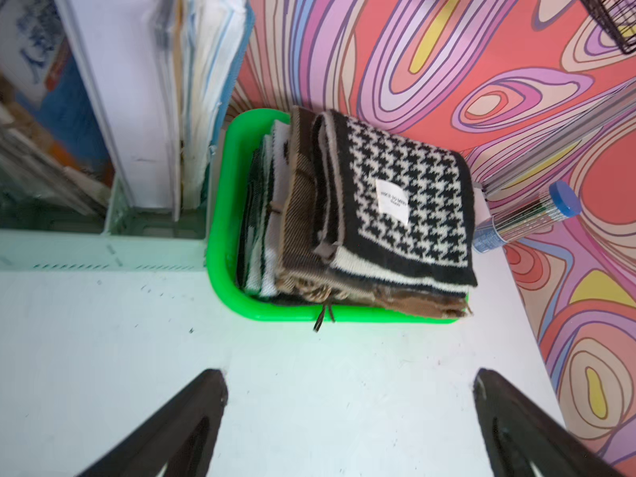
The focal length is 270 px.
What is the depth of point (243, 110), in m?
0.456
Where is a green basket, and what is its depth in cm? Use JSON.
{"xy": [249, 126], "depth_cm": 35.6}
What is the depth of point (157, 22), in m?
0.135
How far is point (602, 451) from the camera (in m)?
0.559
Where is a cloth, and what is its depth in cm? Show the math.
Location: (414, 255)
Opposite edges: (393, 134), (394, 287)
Size in pixels = sqrt((394 - 393)^2 + (287 - 134)^2) = 153 px
Real size: about 17.6 cm
Distance = focal length * real size / size in pixels = 270 * 17.6 / 153 = 31.1 cm
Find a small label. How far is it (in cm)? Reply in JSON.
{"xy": [392, 197], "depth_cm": 29.7}
